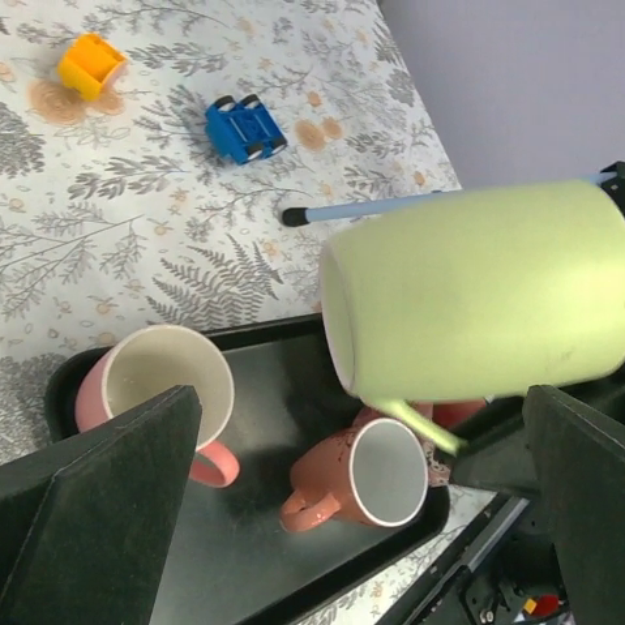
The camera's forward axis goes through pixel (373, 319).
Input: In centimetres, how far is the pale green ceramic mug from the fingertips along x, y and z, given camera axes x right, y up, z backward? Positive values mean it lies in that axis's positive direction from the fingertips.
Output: (3.7, 2.7, -3.0)
